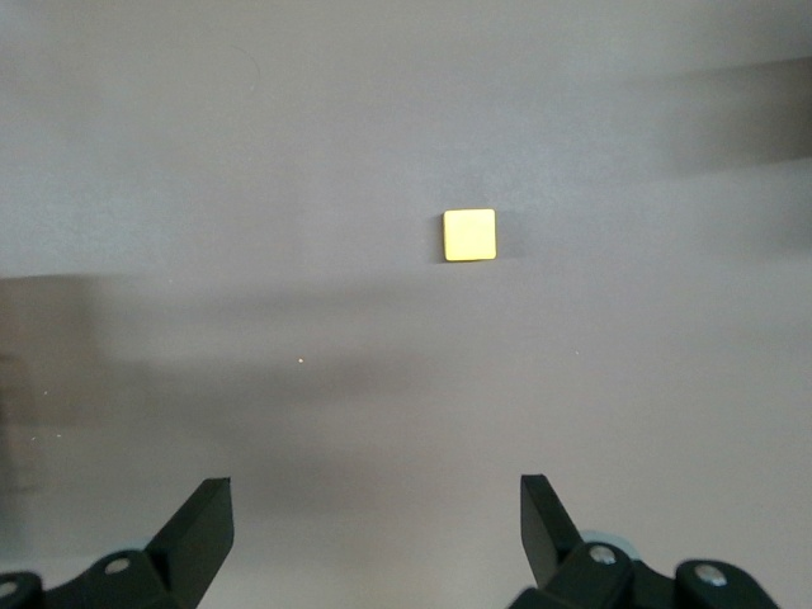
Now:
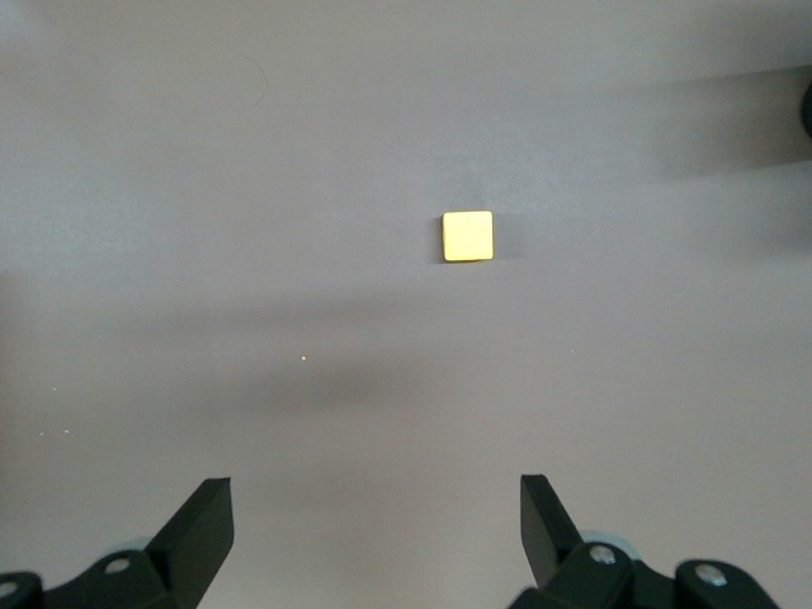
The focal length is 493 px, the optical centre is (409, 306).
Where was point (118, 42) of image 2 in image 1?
[104, 33]
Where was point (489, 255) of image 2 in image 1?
[491, 255]
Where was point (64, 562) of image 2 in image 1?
[62, 564]
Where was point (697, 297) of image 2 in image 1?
[706, 297]
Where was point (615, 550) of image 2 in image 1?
on the gripper
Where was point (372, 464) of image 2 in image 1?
[371, 469]
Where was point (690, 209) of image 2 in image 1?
[700, 206]
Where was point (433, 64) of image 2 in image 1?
[433, 55]
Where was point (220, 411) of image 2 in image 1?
[215, 415]
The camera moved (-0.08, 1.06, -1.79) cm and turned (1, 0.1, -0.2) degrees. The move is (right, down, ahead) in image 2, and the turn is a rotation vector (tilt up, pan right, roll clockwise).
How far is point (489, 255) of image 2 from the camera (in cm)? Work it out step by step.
In image 1: (491, 255)
Lens distortion: small
Without the rotation = (491, 255) rotated by (-1, -0.1, 0.2) degrees = (490, 264)
Disparity in y = 264 - 255 = 9 px, too small to triangulate
Depth ≈ 50.2 cm
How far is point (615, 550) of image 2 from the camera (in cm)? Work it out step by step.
In image 1: it moves with the camera, so can't triangulate
Depth ≈ 10.7 cm
